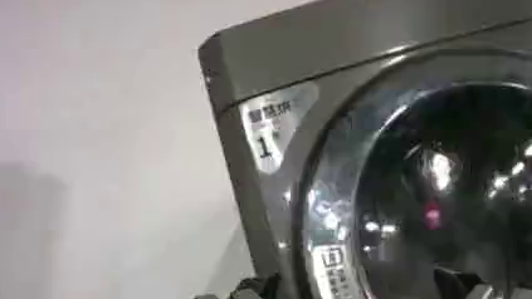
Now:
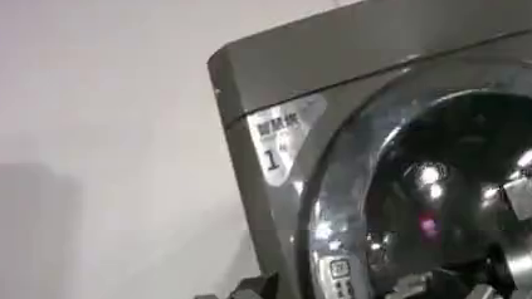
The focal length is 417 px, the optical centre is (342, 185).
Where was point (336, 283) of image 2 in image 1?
[328, 271]
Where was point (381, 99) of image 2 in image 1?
[375, 88]
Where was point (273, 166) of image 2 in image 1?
[265, 153]
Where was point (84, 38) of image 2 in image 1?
[68, 35]
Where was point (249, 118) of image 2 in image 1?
[241, 106]
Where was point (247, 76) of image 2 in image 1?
[238, 64]
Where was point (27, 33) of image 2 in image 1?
[8, 29]
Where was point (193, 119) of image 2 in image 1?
[180, 118]
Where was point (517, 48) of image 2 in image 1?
[509, 39]
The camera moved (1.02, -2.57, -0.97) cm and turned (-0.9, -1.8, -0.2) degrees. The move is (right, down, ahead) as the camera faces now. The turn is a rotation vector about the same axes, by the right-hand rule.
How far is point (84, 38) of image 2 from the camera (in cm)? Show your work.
Match in image 1: (68, 35)
Lens distortion: small
Without the rotation = (68, 35) rotated by (0.9, 1.8, 0.2) degrees = (85, 30)
Disparity in y = 30 - 38 = -8 px, too small to triangulate
Depth by eye ≈ 155.6 cm
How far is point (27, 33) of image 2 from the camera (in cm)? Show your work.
Match in image 1: (8, 29)
Lens distortion: small
Without the rotation = (8, 29) rotated by (0.9, 1.8, 0.2) degrees = (28, 24)
Disparity in y = 24 - 33 = -9 px, too small to triangulate
Depth by eye ≈ 155.3 cm
